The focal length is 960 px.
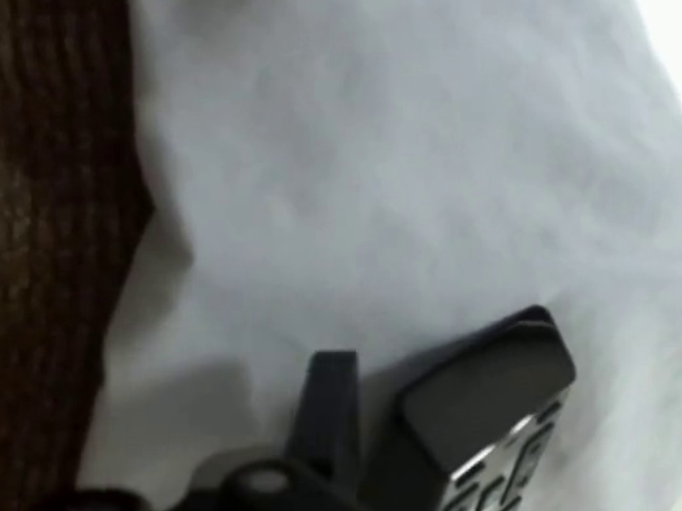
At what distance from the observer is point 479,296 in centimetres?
18.6

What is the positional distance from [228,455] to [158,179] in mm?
46

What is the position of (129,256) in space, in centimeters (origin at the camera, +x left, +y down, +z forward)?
(3.6, 0.0, 16.8)

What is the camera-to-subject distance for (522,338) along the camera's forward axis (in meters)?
0.187

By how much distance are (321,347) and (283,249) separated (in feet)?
0.066

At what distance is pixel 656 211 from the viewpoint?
0.211 m

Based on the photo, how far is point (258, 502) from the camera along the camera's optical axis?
4.35 inches

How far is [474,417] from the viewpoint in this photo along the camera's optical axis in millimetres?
171

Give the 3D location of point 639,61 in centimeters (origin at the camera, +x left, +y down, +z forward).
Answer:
(-6.6, -4.3, 20.8)

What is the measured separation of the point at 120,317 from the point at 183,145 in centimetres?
3.0

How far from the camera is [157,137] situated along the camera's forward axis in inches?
6.22

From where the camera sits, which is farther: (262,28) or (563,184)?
(563,184)

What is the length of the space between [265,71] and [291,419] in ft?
0.204

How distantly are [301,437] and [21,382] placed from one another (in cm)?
6.2

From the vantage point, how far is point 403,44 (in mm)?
175

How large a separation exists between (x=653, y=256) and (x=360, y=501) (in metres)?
0.089

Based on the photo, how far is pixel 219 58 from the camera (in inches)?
6.40

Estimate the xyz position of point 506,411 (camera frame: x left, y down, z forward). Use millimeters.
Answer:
(-31, 29, 174)

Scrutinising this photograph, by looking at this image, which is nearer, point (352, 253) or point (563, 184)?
point (352, 253)

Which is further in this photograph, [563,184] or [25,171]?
[563,184]

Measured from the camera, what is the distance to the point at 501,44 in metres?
0.187
